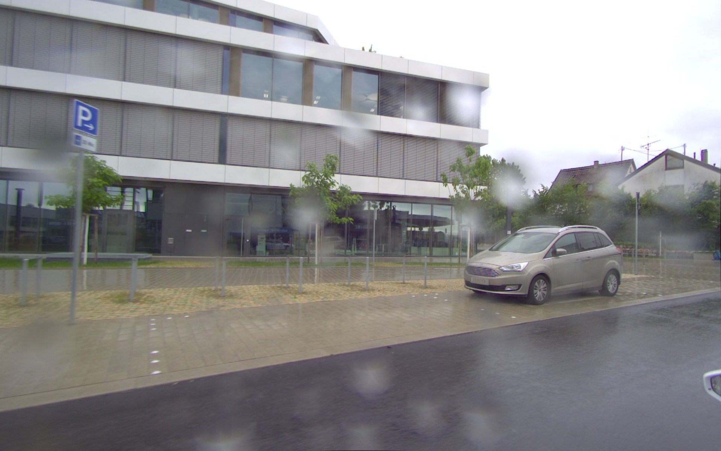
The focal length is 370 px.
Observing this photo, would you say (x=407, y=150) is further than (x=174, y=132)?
Yes

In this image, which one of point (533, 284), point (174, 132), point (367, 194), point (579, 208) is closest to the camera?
point (533, 284)

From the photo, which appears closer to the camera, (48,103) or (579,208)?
(48,103)

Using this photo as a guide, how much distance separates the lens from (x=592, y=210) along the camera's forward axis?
3797 centimetres

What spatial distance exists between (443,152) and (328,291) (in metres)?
21.5

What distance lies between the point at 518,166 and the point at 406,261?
50184mm

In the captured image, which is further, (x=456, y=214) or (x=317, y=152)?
(x=317, y=152)

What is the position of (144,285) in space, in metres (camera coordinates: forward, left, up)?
(8.78, 5.20, -1.31)

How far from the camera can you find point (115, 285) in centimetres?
869

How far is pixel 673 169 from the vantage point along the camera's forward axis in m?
35.9

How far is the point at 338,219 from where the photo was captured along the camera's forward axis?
1739 centimetres

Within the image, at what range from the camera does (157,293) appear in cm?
773

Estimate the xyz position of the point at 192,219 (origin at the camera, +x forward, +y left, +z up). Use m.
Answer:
(23.45, 10.86, 0.54)

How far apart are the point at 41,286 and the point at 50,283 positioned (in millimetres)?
552

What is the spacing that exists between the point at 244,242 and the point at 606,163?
164 ft

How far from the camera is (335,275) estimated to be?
37.6 ft

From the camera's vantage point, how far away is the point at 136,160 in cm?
2149

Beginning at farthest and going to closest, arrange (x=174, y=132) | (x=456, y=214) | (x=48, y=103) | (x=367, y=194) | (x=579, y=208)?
(x=579, y=208), (x=367, y=194), (x=174, y=132), (x=456, y=214), (x=48, y=103)

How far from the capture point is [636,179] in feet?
126

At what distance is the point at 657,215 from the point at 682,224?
3257 mm

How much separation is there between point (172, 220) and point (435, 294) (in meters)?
20.2

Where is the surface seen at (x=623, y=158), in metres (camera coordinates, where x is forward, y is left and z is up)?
(49.51, -34.83, 8.96)

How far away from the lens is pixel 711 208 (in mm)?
33749
